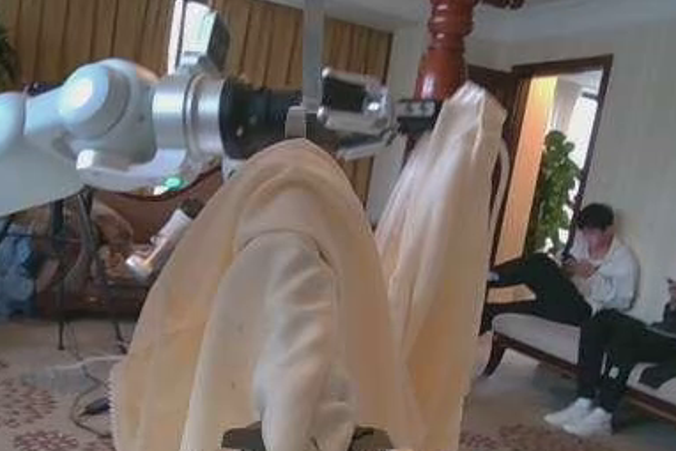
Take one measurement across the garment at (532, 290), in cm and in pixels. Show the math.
Real span ≈ 37.4 cm
Edge pixels: (530, 256), (535, 315)
Span in pixels = √((535 - 530)² + (315 - 256)²) = 59 px
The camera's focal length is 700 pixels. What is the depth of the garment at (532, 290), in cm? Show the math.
Depth = focal length × real span / span in pixels = 700 × 37.4 / 59 = 443.7 cm
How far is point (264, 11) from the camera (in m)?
5.359
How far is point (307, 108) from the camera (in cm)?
51.4
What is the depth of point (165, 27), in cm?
512.6
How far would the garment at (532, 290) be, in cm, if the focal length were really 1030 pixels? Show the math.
Depth = focal length × real span / span in pixels = 1030 × 37.4 / 59 = 652.9 cm
